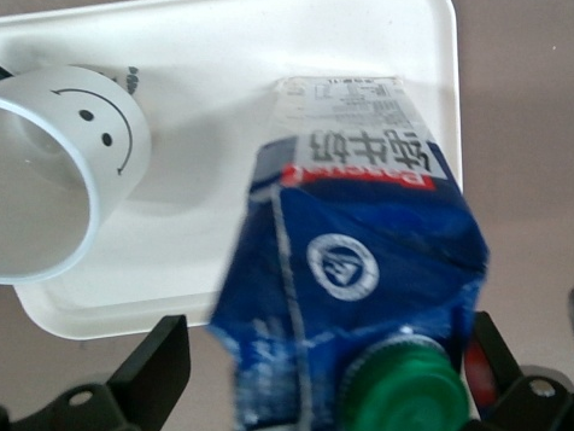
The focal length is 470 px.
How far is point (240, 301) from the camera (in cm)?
10.8
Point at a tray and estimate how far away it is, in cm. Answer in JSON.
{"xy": [211, 52], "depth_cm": 27.6}
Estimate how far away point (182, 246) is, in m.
0.32
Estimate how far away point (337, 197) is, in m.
0.13
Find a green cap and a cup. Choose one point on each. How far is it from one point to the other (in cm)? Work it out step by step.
Green cap: pixel (404, 390), depth ≈ 10.4 cm
Cup: pixel (58, 135), depth ≈ 20.1 cm
Gap in the image plane ≈ 15.2 cm
Depth gap = 20.1 - 10.4 = 9.7 cm
Total distance = √(gap in the image plane² + depth gap²) = √(15.2² + 9.7²) = 18.0 cm
